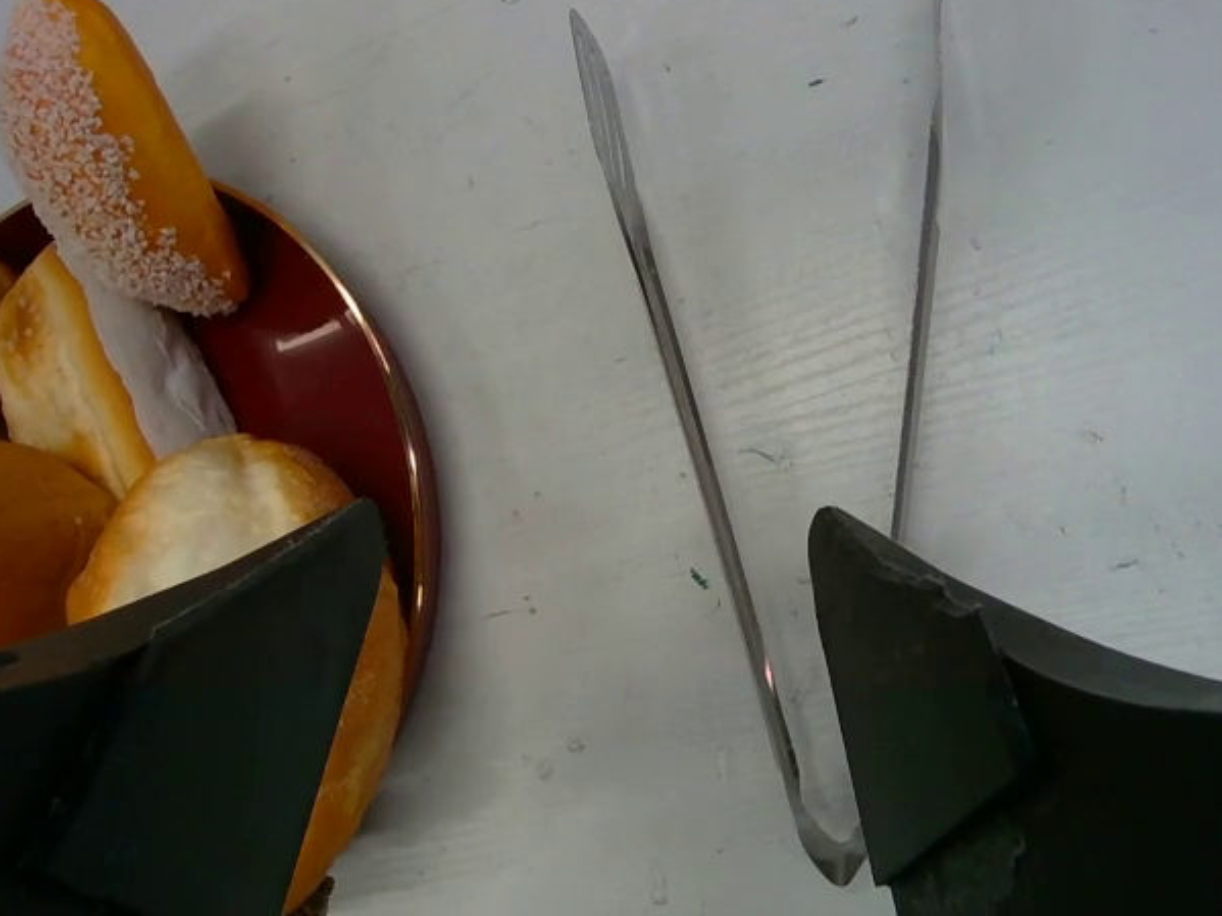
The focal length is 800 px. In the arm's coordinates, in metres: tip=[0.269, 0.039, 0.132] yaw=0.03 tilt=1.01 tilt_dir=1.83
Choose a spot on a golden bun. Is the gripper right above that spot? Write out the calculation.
Golden bun: pixel (39, 513)
Going straight down, the gripper lands at: (731, 517)
Error right in the picture ≈ -0.208 m
Error up in the picture ≈ -0.001 m
Picture right, in the arm's axes = (cos(yaw), sin(yaw)) = (cos(0.03), sin(0.03)) = (1.000, 0.030)
Picture up, in the arm's axes = (-sin(yaw), cos(yaw)) = (-0.030, 1.000)
Move = error right · picture right + error up · picture up = -0.208 · (1.000, 0.030) + (-0.001) · (-0.030, 1.000) = (-0.208, -0.007) m
New position = tip + move = (0.269, 0.039) + (-0.208, -0.007) = (0.061, 0.032) m
Length of the move = √((-0.208)² + (-0.007)²) = 0.208 m
Lined up (within 0.02 m)? 0.208 ≥ 0.02, so no
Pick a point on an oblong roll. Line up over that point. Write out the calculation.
Oblong roll: pixel (107, 386)
Going straight down, the gripper lands at: (731, 517)
Error right in the picture ≈ -0.221 m
Error up in the picture ≈ 0.046 m
Picture right, in the arm's axes = (cos(yaw), sin(yaw)) = (cos(0.03), sin(0.03)) = (1.000, 0.030)
Picture up, in the arm's axes = (-sin(yaw), cos(yaw)) = (-0.030, 1.000)
Move = error right · picture right + error up · picture up = -0.221 · (1.000, 0.030) + 0.046 · (-0.030, 1.000) = (-0.222, 0.039) m
New position = tip + move = (0.269, 0.039) + (-0.222, 0.039) = (0.047, 0.078) m
Length of the move = √((-0.222)² + 0.039²) = 0.225 m
Lined up before moving (within 0.02 m)? 0.225 ≥ 0.02, so no
